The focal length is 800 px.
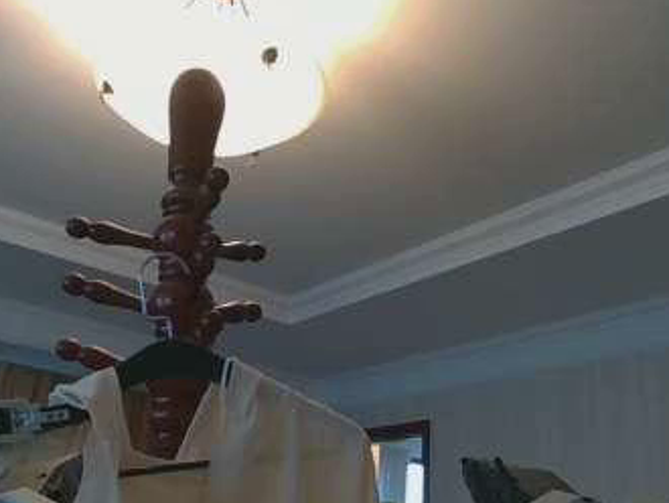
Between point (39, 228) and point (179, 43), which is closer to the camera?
point (179, 43)

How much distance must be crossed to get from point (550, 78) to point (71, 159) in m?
1.785

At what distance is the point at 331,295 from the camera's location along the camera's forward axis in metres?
4.190

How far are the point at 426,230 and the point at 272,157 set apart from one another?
0.894 meters

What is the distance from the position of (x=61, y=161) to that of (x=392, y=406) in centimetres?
281.6

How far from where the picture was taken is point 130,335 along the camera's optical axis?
15.822ft

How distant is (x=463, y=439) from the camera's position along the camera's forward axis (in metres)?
4.577

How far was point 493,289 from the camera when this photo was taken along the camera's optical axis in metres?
3.801

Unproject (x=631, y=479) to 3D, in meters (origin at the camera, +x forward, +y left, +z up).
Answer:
(3.736, -1.336, -1.039)

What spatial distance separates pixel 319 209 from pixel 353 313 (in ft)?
3.197

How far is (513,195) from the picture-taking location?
325.4cm

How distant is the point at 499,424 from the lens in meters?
4.419

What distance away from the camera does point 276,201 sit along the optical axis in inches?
132.47

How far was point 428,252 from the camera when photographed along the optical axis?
371.1cm

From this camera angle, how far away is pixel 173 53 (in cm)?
192.3

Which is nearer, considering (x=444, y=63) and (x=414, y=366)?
(x=444, y=63)

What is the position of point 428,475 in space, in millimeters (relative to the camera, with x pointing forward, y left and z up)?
(4701, -544, -1316)

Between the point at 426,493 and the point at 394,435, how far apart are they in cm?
45.5

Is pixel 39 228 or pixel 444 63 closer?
pixel 444 63

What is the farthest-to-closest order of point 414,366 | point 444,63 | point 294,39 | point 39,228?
point 414,366 > point 39,228 > point 444,63 > point 294,39

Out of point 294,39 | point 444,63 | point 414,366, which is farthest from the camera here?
point 414,366

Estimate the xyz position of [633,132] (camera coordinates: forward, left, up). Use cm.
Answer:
(281.8, -99.1, 39.5)

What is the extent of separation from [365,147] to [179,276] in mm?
1993
